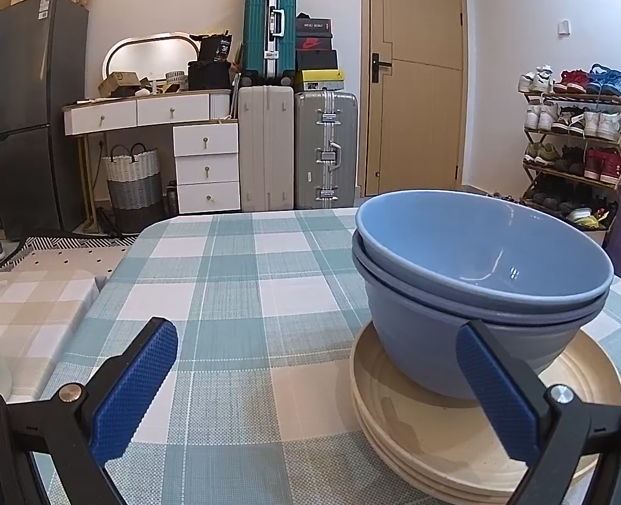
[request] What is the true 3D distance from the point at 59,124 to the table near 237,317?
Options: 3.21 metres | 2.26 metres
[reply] 2.26 metres
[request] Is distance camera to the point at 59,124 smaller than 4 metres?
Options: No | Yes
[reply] Yes
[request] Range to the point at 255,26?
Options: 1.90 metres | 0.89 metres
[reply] 1.90 metres
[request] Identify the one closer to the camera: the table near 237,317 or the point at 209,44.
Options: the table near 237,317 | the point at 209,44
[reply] the table near 237,317
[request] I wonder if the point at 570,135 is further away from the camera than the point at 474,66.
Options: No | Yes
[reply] No
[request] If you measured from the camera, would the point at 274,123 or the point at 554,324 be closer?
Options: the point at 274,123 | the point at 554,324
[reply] the point at 554,324
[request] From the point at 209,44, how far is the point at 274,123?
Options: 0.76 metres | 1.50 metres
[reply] 0.76 metres
